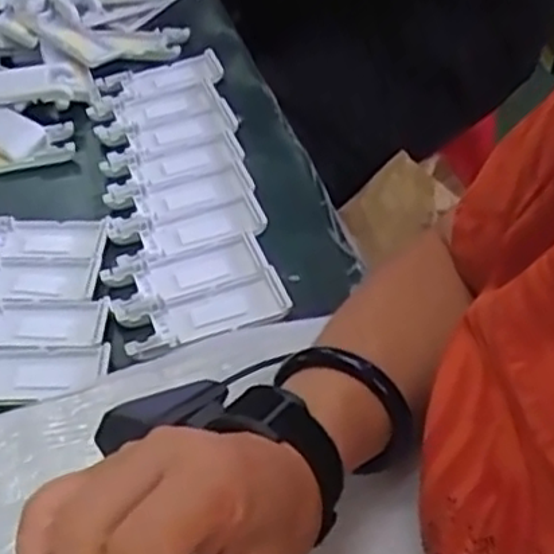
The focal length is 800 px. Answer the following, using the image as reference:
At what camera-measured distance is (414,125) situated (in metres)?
1.081

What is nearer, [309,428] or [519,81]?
[309,428]

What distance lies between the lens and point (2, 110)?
2.076 ft

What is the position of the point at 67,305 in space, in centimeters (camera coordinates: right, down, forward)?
(-13.5, 1.9, 50.5)

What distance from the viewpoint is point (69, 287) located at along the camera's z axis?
1.697 feet

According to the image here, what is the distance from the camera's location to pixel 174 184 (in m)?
0.583

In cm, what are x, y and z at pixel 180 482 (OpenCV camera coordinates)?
(-3.1, 6.7, 25.5)

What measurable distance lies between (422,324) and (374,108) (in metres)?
0.659

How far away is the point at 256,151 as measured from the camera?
0.609m

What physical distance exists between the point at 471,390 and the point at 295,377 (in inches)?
3.20

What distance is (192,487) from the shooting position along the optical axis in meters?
0.253

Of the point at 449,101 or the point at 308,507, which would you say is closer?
the point at 308,507

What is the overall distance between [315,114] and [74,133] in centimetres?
41.0

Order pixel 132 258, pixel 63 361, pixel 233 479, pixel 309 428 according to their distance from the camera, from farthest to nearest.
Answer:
1. pixel 132 258
2. pixel 63 361
3. pixel 309 428
4. pixel 233 479

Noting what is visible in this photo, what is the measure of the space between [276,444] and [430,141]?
86.6 cm

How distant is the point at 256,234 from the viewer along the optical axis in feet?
1.769

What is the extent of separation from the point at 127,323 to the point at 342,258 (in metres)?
0.149

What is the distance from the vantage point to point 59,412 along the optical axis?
0.432 m

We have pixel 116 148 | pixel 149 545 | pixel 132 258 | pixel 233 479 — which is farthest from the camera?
pixel 116 148

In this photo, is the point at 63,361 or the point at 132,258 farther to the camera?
the point at 132,258

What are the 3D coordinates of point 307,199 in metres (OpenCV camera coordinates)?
(0.021, -0.054, 0.569)

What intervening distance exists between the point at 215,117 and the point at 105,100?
9.7cm

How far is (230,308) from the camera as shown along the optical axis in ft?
1.639
